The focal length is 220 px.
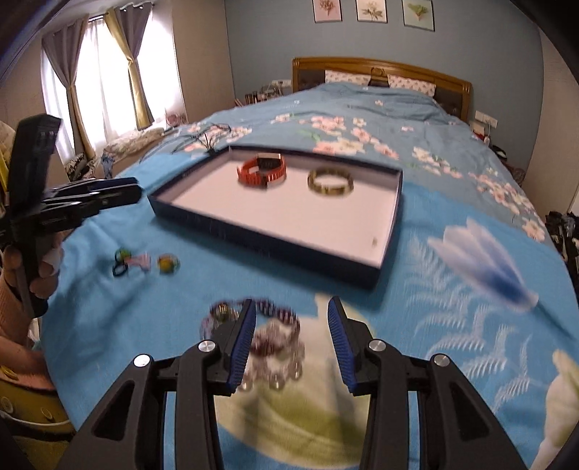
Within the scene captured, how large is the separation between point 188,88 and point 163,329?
2711mm

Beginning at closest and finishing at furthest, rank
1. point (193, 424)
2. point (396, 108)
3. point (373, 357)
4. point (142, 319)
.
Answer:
point (193, 424) < point (373, 357) < point (142, 319) < point (396, 108)

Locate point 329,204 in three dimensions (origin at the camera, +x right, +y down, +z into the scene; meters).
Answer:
(0.047, -0.055, 0.258)

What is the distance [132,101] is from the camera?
155.7 centimetres

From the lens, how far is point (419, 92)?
4.079 ft

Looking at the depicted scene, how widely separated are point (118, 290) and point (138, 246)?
0.221 ft

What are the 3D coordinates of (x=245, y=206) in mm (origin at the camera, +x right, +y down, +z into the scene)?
(-56, -55, 267)

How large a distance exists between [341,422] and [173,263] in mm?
198

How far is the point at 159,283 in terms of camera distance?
0.620 ft

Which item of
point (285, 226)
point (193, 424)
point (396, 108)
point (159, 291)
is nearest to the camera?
point (193, 424)

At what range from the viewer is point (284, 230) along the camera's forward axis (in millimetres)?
230

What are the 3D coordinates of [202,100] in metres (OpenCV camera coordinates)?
(-1.041, -1.780, 2.048)

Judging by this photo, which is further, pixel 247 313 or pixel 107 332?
pixel 107 332

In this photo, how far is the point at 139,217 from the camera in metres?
0.28

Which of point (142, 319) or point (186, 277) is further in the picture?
point (186, 277)

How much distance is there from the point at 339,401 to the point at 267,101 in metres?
1.73

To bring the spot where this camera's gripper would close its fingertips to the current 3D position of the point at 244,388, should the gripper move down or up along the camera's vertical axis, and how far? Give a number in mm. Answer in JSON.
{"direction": "down", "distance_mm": 54}

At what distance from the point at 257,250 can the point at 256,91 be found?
9.420ft

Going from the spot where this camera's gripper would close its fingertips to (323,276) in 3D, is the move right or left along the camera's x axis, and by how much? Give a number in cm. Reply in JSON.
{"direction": "right", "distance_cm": 2.6}

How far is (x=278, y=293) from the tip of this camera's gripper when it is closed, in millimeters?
49

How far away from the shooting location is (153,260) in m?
0.21

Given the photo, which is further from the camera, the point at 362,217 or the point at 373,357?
the point at 362,217

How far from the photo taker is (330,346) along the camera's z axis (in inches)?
5.57

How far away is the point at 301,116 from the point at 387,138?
0.35 m

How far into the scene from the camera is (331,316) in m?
0.11

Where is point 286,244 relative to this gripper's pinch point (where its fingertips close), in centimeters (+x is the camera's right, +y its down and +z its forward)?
(-0.5, -4.1, 4.9)

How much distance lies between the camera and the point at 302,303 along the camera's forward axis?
0.553ft
